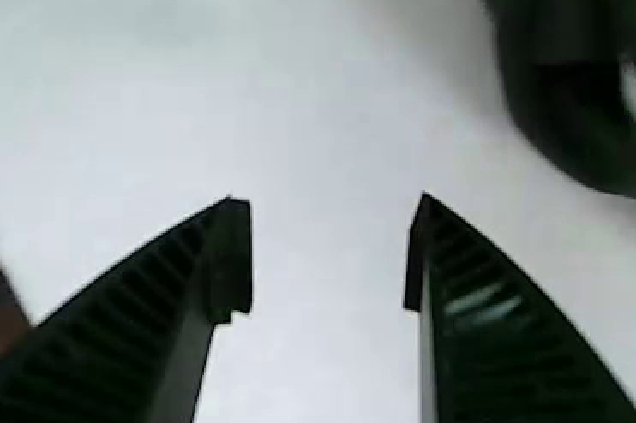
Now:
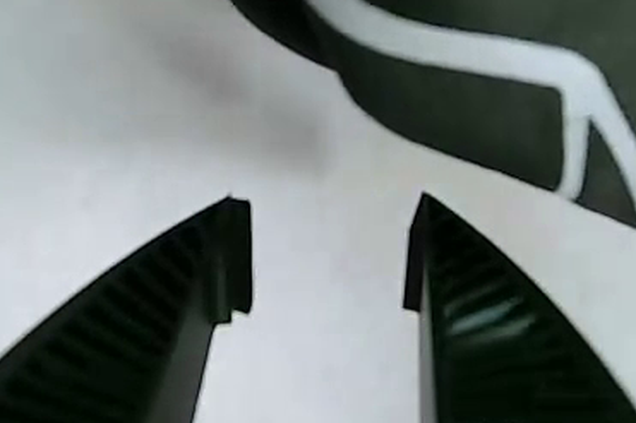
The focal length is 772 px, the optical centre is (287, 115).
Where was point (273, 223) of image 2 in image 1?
hidden
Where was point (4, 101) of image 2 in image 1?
[285, 158]
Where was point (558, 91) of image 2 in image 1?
out of view
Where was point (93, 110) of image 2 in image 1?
[350, 179]
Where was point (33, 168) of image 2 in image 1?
[289, 215]
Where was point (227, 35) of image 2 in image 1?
[468, 142]
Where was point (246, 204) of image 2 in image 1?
on the gripper
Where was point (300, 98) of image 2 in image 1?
[512, 202]
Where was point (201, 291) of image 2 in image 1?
on the gripper
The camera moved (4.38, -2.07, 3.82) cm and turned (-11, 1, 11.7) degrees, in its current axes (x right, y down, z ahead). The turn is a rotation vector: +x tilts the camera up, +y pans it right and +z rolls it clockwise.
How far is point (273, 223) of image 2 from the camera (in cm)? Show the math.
Match in image 1: hidden, so can't triangulate
Depth ≈ 14.2 cm
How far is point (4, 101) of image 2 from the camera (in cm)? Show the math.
Match in image 1: (285, 158)
Lens distortion: small
With the camera's turn undone = (285, 158) rotated by (11, -1, -11.7) degrees = (265, 11)
Disparity in x = 265 − 4 = 261 px
Pixels from centre = 265 − 287 = -22 px
Depth = (focal length × move right − pixels from centre × move ahead) / disparity = (772 × 4.38 − (-22) × 3.82) / 261 = (3381.36 − (-84.04)) / 261 = 3465.4 / 261 = 13.3 cm
